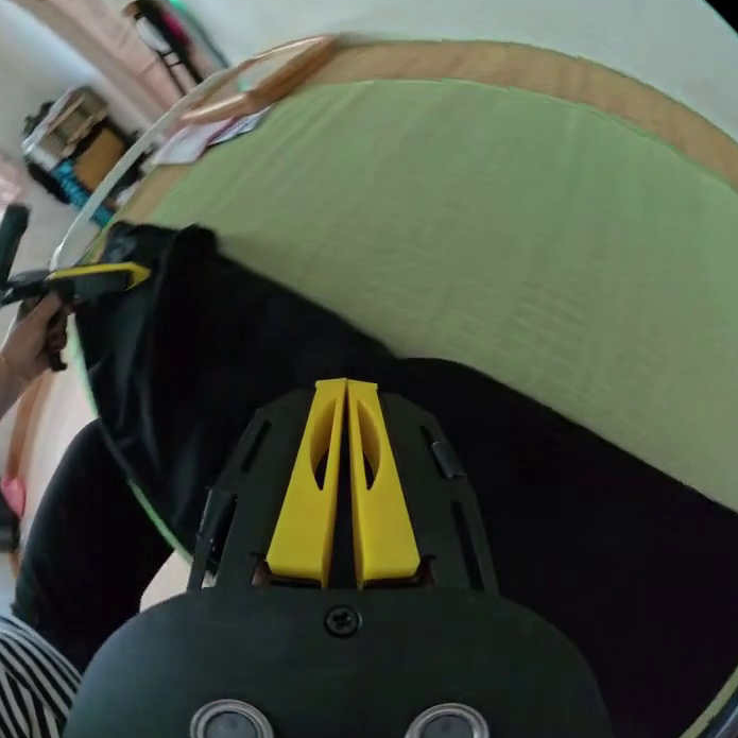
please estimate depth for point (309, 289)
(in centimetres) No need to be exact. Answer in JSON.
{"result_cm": 31}
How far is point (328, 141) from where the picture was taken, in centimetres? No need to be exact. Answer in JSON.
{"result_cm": 40}
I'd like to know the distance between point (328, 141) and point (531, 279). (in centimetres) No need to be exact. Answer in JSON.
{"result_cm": 38}
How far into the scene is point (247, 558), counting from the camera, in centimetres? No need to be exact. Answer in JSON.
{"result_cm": 6}
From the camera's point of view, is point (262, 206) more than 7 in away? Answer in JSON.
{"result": true}
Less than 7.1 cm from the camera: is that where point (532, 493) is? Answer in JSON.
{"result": false}
